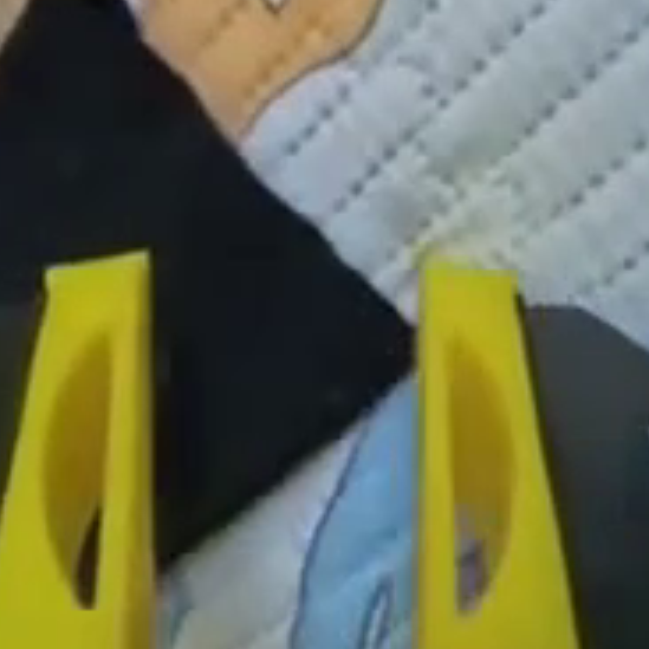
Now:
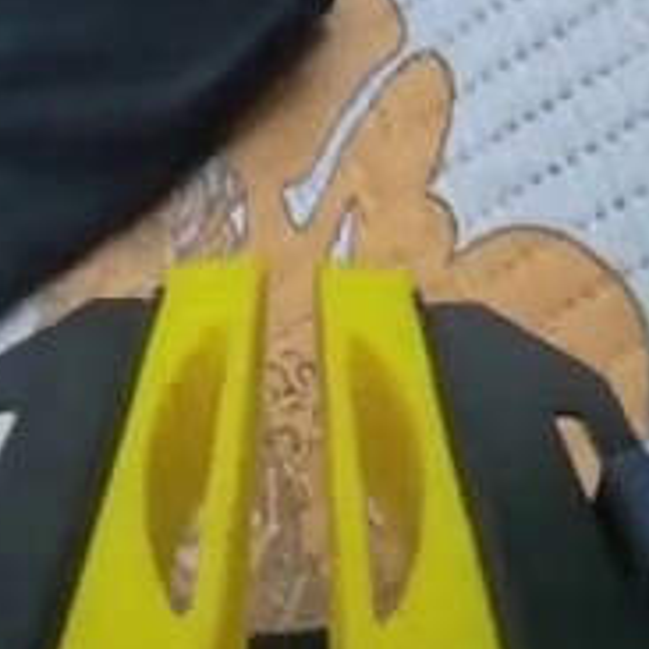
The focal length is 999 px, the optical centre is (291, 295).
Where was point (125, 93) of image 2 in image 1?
out of view
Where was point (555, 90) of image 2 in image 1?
out of view
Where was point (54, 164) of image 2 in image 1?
out of view
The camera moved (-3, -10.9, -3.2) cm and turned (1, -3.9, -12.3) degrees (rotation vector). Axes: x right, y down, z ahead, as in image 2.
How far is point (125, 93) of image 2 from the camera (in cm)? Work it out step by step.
Same point in image 1: out of view, so can't triangulate
Depth ~ 27.4 cm
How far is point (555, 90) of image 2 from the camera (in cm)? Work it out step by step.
Same point in image 1: out of view, so can't triangulate
Depth ~ 21.1 cm
